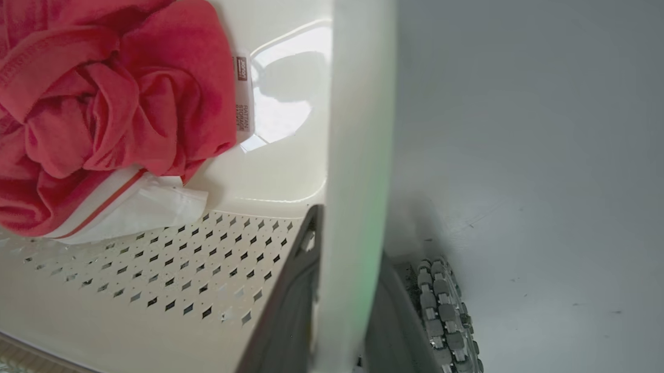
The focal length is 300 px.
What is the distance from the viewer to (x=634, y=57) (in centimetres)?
32.8

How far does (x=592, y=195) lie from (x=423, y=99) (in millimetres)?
269

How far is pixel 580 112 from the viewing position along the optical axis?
1.225 ft

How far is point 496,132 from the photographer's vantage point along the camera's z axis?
41.3 cm

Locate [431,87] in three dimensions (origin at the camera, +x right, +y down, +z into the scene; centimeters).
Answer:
(13.6, -13.6, 41.5)

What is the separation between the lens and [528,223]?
442 millimetres

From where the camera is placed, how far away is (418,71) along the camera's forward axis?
16.30 inches

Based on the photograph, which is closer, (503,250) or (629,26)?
(629,26)

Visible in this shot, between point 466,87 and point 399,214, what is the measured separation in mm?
208

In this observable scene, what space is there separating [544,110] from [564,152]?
2.58 inches

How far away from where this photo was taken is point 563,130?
38.8 cm

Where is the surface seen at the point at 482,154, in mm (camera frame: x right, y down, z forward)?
(214, -47, 428)

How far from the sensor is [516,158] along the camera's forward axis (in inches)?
16.46

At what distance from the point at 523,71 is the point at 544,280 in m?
0.322

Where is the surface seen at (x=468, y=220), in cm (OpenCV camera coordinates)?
(21.2, 5.2, 46.4)

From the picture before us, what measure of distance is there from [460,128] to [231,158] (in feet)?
1.059

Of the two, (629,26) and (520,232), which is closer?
(629,26)

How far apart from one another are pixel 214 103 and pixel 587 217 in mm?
500

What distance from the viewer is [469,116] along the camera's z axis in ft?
1.363

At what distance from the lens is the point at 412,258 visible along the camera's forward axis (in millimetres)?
510
